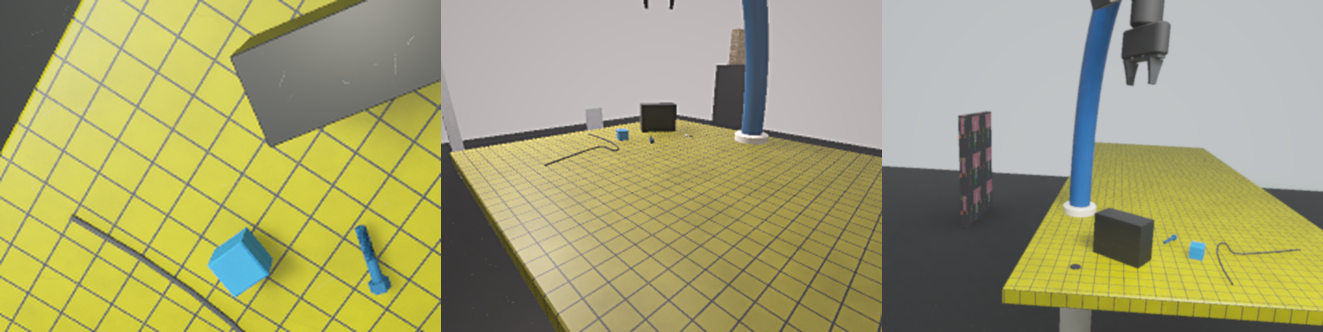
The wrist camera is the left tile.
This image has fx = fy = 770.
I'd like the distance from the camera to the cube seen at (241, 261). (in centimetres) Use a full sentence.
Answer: In camera coordinates, the cube seen at (241, 261) has a depth of 48.3 cm.
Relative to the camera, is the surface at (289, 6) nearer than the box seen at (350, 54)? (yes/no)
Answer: No
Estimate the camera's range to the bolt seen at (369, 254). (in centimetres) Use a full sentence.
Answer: Along the camera's viewing axis, the bolt seen at (369, 254) is 48.7 cm out.
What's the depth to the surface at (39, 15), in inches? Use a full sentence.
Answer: The surface at (39, 15) sits 56.8 in from the camera.
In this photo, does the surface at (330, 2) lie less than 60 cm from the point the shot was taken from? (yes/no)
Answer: Yes
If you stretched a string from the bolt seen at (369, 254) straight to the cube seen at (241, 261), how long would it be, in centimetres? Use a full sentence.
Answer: The distance from the bolt seen at (369, 254) to the cube seen at (241, 261) is 8.3 cm.
